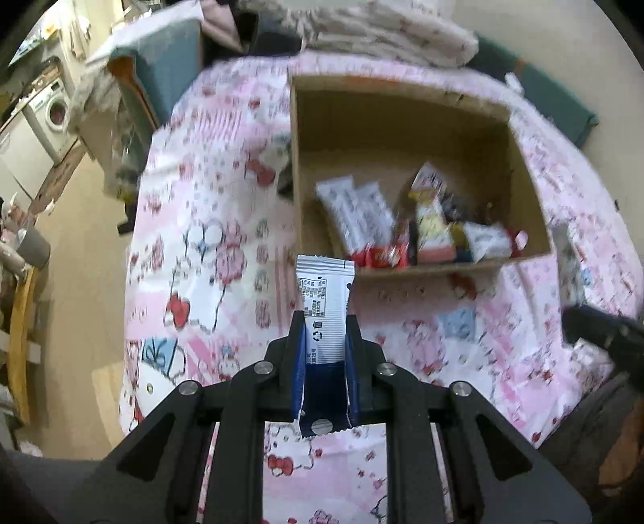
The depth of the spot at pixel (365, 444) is 17.6 cm.
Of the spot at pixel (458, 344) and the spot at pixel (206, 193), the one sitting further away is the spot at pixel (206, 193).
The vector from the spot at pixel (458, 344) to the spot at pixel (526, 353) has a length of 11.2 cm.
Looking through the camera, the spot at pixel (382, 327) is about 24.0 cm away.
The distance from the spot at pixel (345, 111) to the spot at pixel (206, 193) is 21.1 cm.
